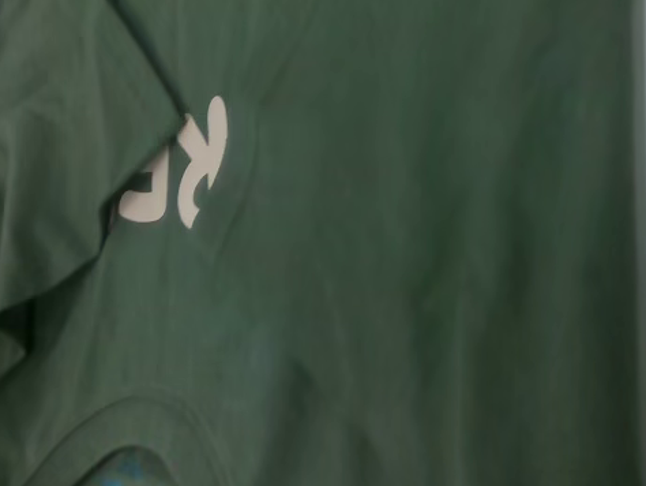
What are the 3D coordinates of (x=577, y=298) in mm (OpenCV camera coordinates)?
(60, 13, 194)

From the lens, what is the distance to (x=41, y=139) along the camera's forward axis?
0.422 meters

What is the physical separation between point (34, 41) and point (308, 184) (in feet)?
0.764

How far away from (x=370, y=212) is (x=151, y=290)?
0.438 feet

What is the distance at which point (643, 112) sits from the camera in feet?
0.633

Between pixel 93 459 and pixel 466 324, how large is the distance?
0.711 feet

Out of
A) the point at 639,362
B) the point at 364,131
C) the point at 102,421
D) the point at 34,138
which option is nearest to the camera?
the point at 639,362

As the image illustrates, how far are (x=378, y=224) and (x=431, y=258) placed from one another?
0.023 m

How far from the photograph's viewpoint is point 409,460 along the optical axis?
23.2 centimetres

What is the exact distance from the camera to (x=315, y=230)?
0.270 meters

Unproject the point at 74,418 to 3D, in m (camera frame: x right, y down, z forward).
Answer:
(-0.113, 0.080, 0.384)

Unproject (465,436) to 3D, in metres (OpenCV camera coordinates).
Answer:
(0.038, 0.051, 0.217)

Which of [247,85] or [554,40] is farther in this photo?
[247,85]

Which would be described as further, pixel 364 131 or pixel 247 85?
pixel 247 85

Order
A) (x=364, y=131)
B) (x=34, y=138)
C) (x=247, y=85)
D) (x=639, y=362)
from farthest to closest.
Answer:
(x=34, y=138) > (x=247, y=85) > (x=364, y=131) > (x=639, y=362)

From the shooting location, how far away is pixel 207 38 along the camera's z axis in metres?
0.332

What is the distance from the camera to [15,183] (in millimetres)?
419

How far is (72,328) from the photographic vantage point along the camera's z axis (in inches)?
15.55

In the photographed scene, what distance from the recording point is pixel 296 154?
281 millimetres

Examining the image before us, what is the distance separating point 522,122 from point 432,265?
0.047 metres

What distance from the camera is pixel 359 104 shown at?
10.13 inches

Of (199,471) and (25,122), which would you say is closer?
(199,471)

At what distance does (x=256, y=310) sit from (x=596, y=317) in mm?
134
